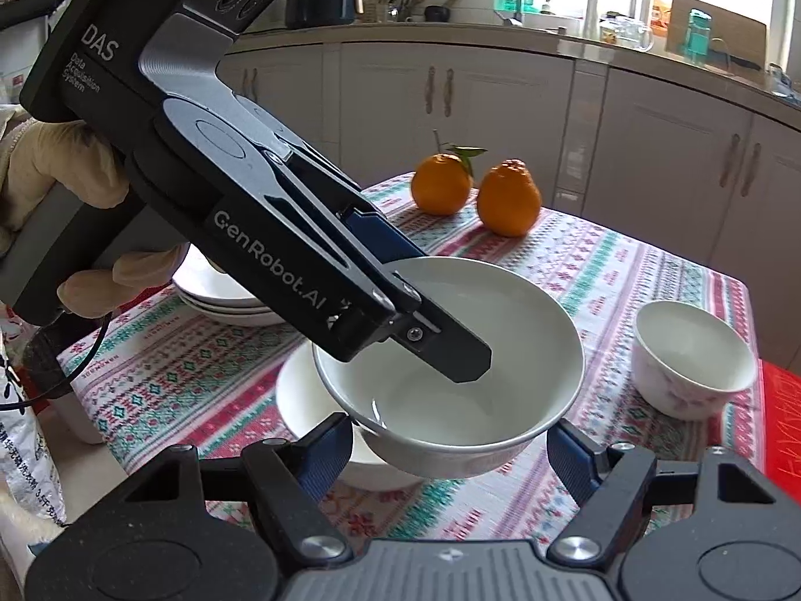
Would the orange at pixel (x=509, y=205) make it through a 1.3 inches-wide passage? Format: JSON
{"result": false}

How much is the distance from the orange at pixel (x=509, y=205) to the white bowl at pixel (x=693, y=362) (inches)? Format: JSON
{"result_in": 10.7}

